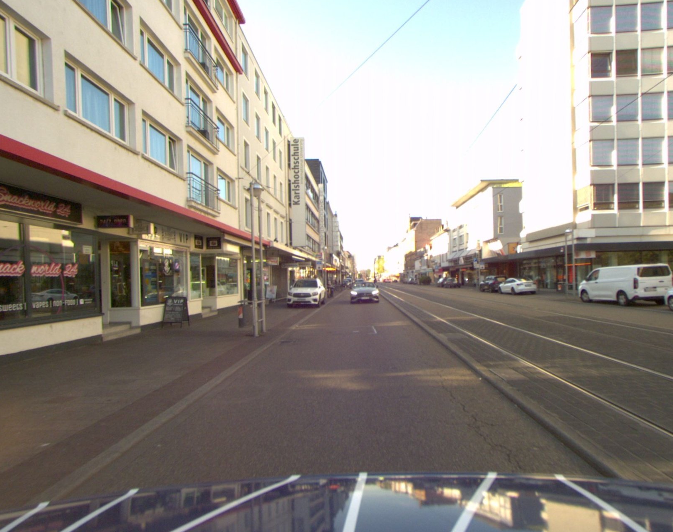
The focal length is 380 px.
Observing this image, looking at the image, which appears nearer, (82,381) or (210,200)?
(82,381)

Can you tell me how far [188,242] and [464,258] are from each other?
54.8m

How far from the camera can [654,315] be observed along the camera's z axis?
568 inches

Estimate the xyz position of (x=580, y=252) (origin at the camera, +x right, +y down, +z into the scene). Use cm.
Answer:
(1737, -95, 2595)

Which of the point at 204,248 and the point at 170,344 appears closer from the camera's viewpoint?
the point at 170,344

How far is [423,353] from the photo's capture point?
8191 millimetres

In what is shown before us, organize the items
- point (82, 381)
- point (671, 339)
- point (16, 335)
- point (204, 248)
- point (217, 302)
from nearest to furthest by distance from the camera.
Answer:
point (82, 381) → point (16, 335) → point (671, 339) → point (204, 248) → point (217, 302)

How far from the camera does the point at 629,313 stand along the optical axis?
1535cm

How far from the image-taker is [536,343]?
8.52m

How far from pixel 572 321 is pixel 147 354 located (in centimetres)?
1264

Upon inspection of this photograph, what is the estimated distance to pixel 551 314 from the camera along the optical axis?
47.3 ft

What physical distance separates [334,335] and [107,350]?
5724 mm

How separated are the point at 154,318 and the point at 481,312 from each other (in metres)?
12.4

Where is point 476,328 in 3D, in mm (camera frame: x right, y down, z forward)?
(4216, 1880, 11024)

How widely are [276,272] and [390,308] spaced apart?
11546 mm

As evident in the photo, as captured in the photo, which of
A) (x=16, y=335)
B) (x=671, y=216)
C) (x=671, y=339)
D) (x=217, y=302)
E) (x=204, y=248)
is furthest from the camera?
(x=671, y=216)

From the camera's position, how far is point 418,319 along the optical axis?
1407cm

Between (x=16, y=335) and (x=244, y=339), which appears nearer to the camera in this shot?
(x=16, y=335)

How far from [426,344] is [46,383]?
7.55 metres

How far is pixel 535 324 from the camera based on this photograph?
11.5 metres

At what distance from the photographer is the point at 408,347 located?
29.7 ft

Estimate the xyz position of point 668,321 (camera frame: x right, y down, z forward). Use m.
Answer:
(11.58, 1.94, 12.37)

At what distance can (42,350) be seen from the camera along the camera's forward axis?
8.23 metres
